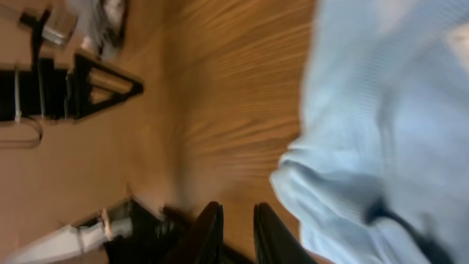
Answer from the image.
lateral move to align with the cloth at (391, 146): 106 mm right
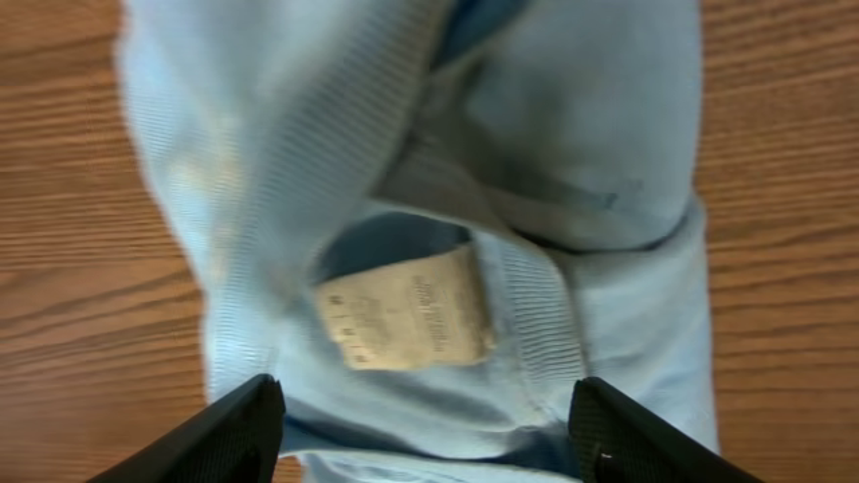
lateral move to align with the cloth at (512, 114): 27 mm right
